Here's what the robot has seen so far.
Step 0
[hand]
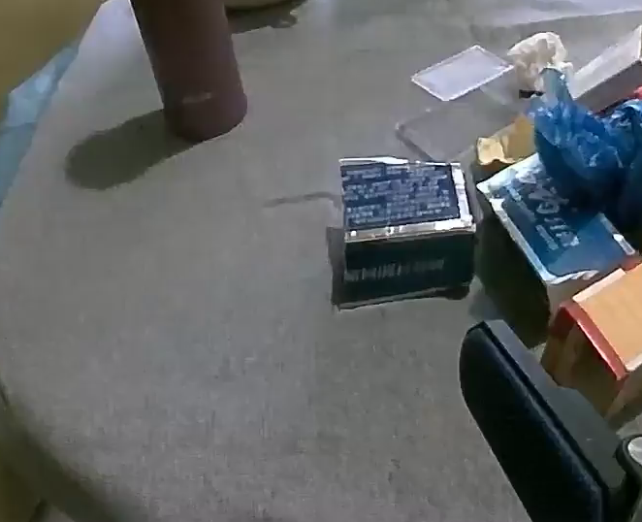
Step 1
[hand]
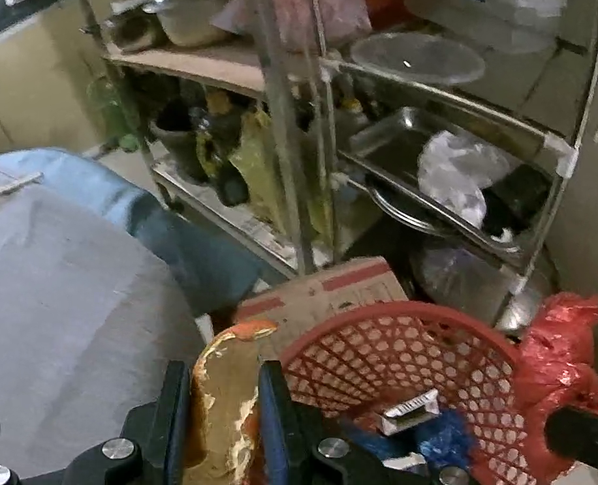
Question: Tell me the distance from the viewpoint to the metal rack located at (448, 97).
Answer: 39 cm

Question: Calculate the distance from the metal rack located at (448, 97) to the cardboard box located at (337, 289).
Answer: 27 cm

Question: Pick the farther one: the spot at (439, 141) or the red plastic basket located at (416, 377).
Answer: The spot at (439, 141)

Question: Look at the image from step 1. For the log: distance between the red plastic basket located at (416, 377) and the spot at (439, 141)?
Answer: 37 cm

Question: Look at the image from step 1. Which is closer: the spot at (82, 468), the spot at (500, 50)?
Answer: The spot at (82, 468)

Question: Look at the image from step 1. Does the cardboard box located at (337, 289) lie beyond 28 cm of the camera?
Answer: Yes

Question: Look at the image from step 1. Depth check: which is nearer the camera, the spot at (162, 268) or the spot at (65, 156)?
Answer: The spot at (162, 268)

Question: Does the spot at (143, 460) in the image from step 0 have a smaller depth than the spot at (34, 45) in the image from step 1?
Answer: Yes

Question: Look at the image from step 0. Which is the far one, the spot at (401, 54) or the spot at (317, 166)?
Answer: The spot at (401, 54)

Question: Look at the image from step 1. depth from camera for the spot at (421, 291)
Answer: 71 cm

